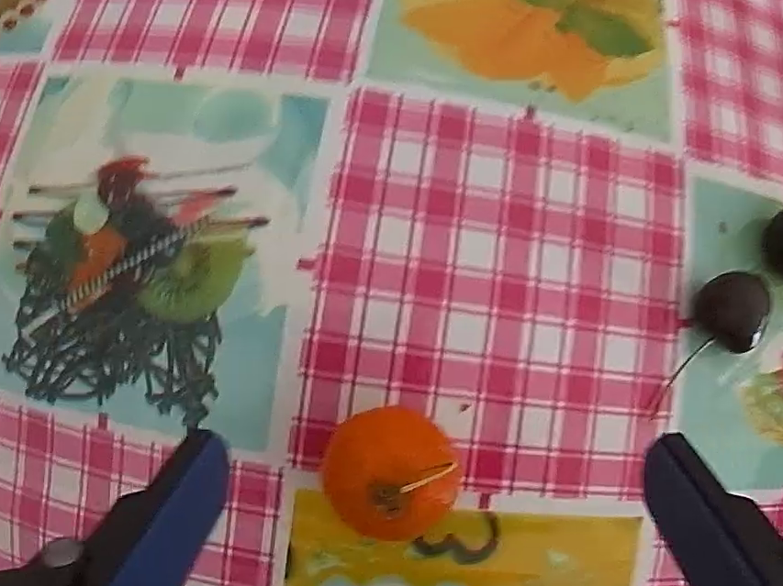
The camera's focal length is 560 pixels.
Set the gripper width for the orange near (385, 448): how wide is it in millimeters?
36 mm
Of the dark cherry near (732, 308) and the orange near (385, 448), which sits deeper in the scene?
the dark cherry
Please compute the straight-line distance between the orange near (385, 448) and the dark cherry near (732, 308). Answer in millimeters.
115 mm
